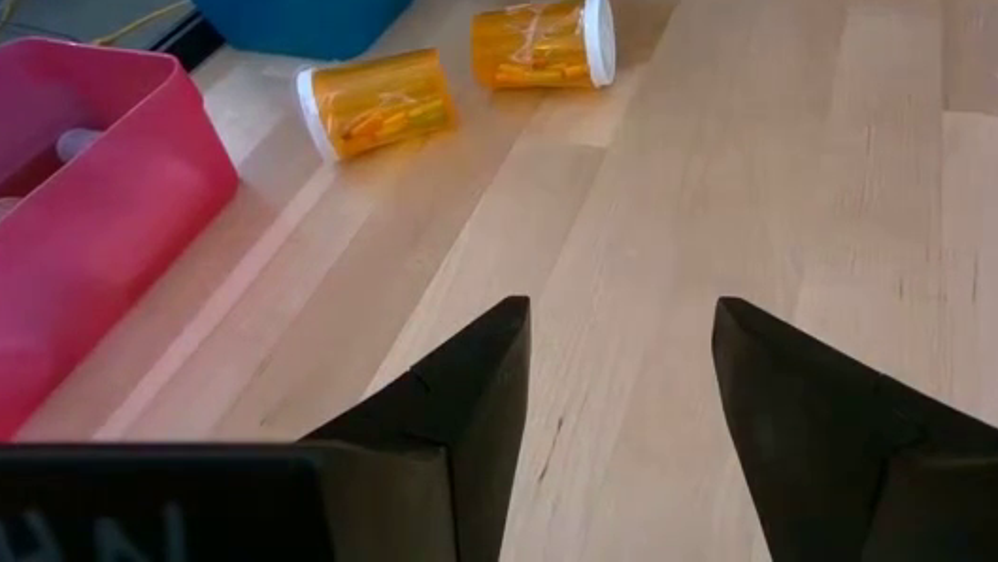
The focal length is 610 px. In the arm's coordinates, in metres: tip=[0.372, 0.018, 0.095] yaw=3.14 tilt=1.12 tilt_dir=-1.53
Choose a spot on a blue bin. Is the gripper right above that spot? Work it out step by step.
Blue bin: at (306, 8)
Where the gripper would land: (635, 533)
Offset right in the picture ~ -0.166 m
Offset up in the picture ~ 0.274 m
Picture right, in the arm's axes = (cos(yaw), sin(yaw)) = (cos(3.14), sin(3.14)) = (-1.000, 0.002)
Picture up, in the arm's axes = (-sin(yaw), cos(yaw)) = (-0.002, -1.000)
Move = offset right * picture right + offset up * picture up = -0.166 * (-1.000, 0.002) + 0.274 * (-0.002, -1.000) = (0.165, -0.274) m
Target = tip + move = (0.372, 0.018) + (0.165, -0.274) = (0.537, -0.256) m
Distance to move = sqrt(0.165**2 + (-0.274)**2) = 0.320 m
Lined up (within 0.02 m)? 0.320 >= 0.02, so no
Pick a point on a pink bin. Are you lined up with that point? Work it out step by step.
Pink bin: at (59, 268)
Where the gripper would land: (635, 533)
Offset right in the picture ~ -0.216 m
Offset up in the picture ~ 0.092 m
Picture right, in the arm's axes = (cos(yaw), sin(yaw)) = (cos(3.14), sin(3.14)) = (-1.000, 0.002)
Picture up, in the arm's axes = (-sin(yaw), cos(yaw)) = (-0.002, -1.000)
Move = offset right * picture right + offset up * picture up = -0.216 * (-1.000, 0.002) + 0.092 * (-0.002, -1.000) = (0.216, -0.092) m
Target = tip + move = (0.372, 0.018) + (0.216, -0.092) = (0.588, -0.074) m
Distance to move = sqrt(0.216**2 + (-0.092)**2) = 0.235 m
Lined up (within 0.02 m)? 0.235 >= 0.02, so no
